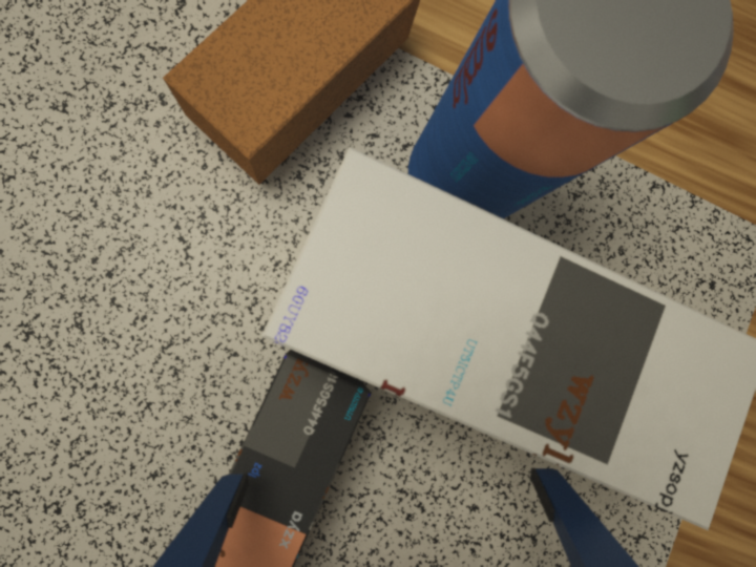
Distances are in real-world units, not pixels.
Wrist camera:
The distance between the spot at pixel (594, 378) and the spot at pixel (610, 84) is 79 mm.
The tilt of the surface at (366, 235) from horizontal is 0 deg.
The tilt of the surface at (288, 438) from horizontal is 0 deg.
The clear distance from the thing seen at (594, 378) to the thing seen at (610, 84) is 15 mm.
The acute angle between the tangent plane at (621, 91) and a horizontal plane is 0 deg.
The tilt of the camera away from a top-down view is 8 deg.
